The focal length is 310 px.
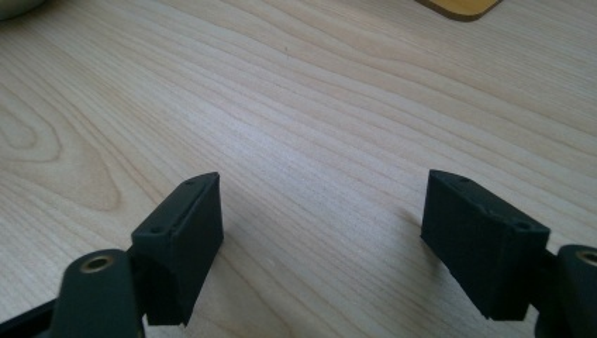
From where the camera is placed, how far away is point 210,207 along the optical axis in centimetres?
8.0

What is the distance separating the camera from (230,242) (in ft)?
0.338

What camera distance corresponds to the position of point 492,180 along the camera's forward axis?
4.54 inches

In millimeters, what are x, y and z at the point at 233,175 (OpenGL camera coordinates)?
(-25, -3, -116)

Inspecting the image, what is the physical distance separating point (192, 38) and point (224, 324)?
13.4cm

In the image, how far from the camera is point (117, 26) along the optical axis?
0.161m

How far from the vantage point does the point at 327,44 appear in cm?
15.4

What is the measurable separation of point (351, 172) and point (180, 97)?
0.268ft

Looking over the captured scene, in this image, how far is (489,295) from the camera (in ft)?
0.212

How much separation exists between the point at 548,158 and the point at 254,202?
0.117 m

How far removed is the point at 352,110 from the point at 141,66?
102 millimetres

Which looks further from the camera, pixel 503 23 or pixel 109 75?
pixel 503 23

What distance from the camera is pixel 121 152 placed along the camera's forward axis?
0.121m

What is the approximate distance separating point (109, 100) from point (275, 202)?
0.090 m

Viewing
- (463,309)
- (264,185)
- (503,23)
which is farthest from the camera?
(503,23)

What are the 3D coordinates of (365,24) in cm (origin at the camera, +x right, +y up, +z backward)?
(3.6, 7.7, -16.2)

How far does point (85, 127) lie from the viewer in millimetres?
127

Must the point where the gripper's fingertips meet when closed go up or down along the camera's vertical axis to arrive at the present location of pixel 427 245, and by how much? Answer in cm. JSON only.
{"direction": "down", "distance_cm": 1.9}

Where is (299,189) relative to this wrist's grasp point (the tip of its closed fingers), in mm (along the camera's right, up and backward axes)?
(-8, -1, -1)

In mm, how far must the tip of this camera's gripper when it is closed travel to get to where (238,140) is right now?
39

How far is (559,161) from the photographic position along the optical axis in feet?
0.393

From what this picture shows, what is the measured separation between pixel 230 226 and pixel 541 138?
129mm

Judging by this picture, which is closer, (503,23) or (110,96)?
(110,96)

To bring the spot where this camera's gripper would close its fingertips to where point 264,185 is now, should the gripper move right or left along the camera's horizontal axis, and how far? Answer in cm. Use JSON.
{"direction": "left", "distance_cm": 2.1}

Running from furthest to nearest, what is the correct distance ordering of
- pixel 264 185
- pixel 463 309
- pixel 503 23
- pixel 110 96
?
pixel 503 23, pixel 110 96, pixel 264 185, pixel 463 309

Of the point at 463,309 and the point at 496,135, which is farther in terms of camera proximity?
the point at 496,135

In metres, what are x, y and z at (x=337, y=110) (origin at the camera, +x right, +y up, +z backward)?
(0.017, 0.025, -0.132)
